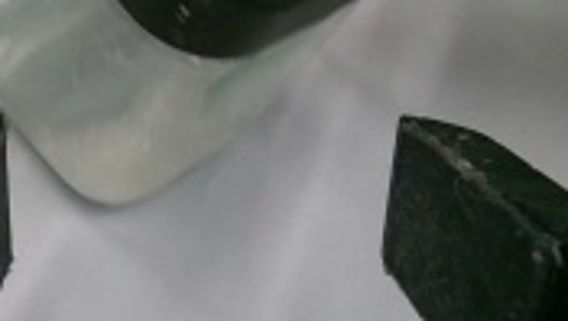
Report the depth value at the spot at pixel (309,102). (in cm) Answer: 22.8
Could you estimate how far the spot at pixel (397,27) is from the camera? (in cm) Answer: 26.7
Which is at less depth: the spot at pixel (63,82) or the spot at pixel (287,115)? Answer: spot at pixel (63,82)
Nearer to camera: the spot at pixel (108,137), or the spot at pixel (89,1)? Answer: spot at pixel (89,1)
